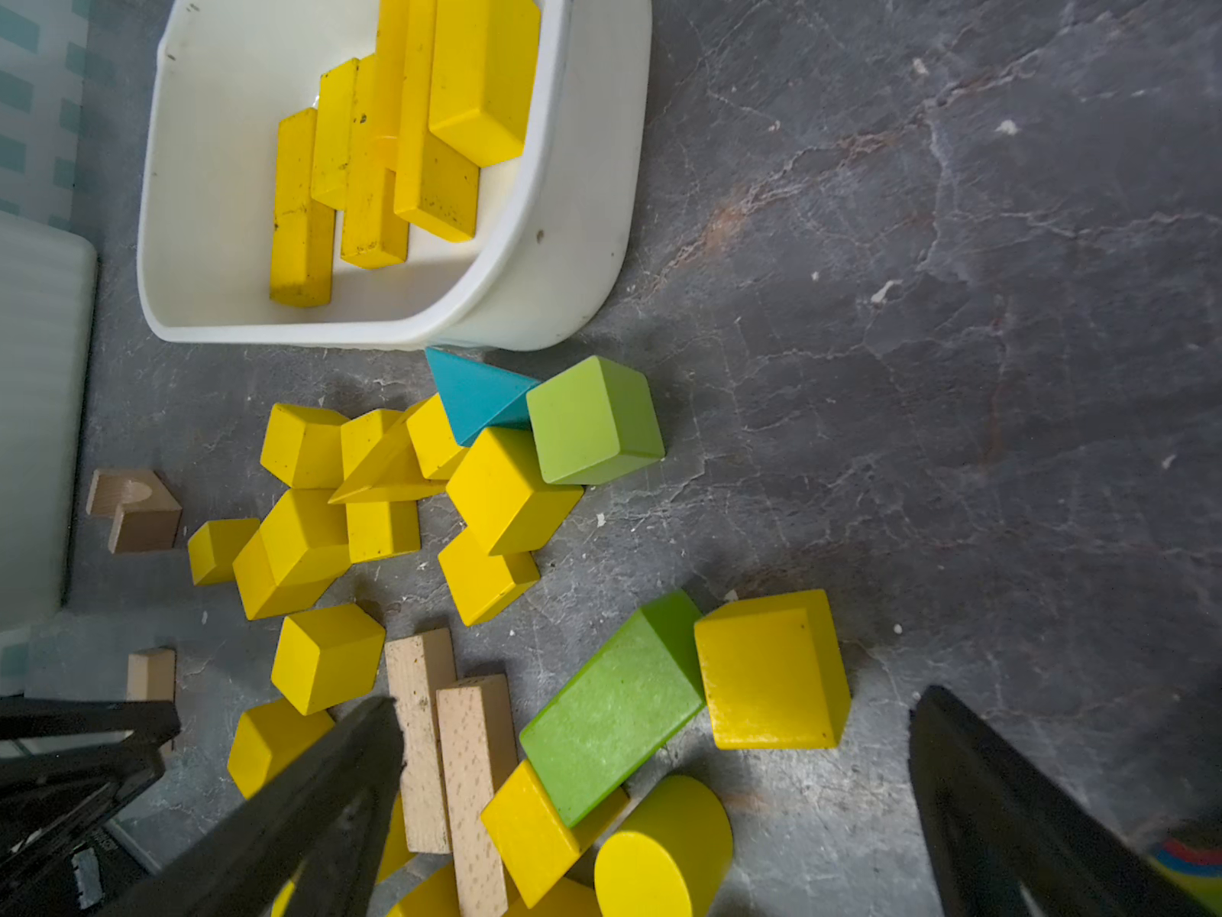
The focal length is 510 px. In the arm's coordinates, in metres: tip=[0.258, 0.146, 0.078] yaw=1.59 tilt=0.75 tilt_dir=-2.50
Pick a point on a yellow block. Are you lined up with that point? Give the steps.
Yellow block: pixel (772, 674)
Going straight down, the gripper lands at: (725, 677)
Offset right in the image: about 0.012 m
Offset up in the image: about 0.002 m
Image right, in the arm's axes = (cos(yaw), sin(yaw)) = (cos(1.59), sin(1.59)) = (-0.019, 1.000)
Image up, in the arm's axes = (-sin(yaw), cos(yaw)) = (-1.000, -0.019)
Move = offset right * image right + offset up * image up = 0.012 * (-0.019, 1.000) + 0.002 * (-1.000, -0.019) = (-0.002, 0.012) m
Target = tip + move = (0.258, 0.146) + (-0.002, 0.012) = (0.256, 0.158) m
Distance to move = sqrt((-0.002)^2 + 0.012^2) = 0.012 m
Lined up (within 0.02 m)? 0.012 < 0.02, so yes
